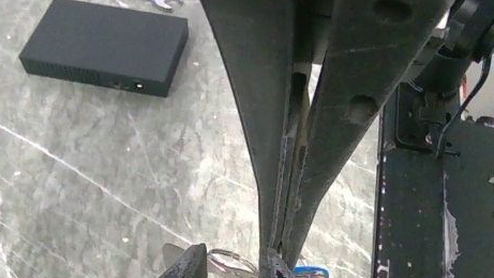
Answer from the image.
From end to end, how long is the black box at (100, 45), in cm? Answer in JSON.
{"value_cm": 16.3}
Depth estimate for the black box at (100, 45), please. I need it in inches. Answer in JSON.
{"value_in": 19.6}
